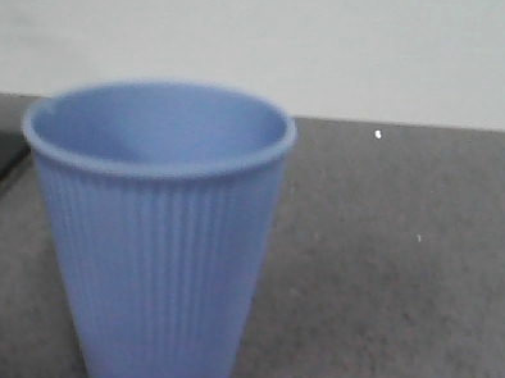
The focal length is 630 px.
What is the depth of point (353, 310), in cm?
29.0
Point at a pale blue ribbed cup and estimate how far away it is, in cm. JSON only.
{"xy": [173, 203], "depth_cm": 16.7}
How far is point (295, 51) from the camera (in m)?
0.495
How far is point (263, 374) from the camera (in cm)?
25.0
